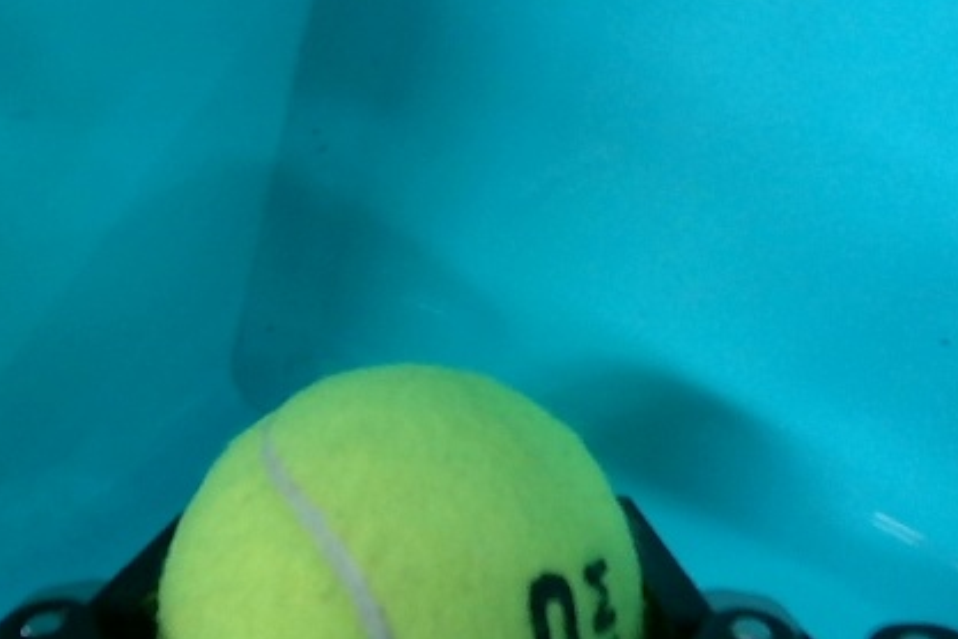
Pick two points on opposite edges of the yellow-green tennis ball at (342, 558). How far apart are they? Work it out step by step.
Physical size: about 5.7 cm
Edges: (168, 558), (635, 558)
Size in pixels = 635 - 168 = 467 px
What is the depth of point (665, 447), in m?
0.181
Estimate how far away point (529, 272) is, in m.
0.182
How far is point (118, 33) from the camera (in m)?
0.130
